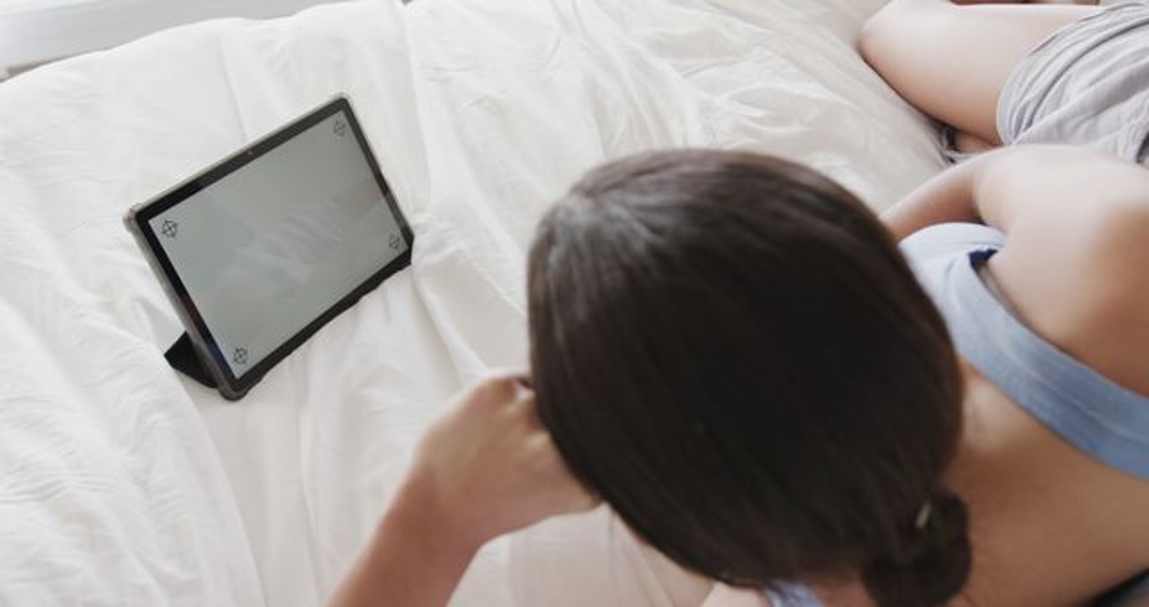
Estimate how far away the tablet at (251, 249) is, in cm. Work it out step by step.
Edge pixels: (165, 355), (409, 224)
Actual size ≈ 27.3 cm
Size in the image = √((409 - 165)² + (355 - 224)²) = 277 px
Focal length ≈ 870 px
Distance from the camera = focal length × actual size / size in the image = 870 × 27.3 / 277 = 85.7 cm
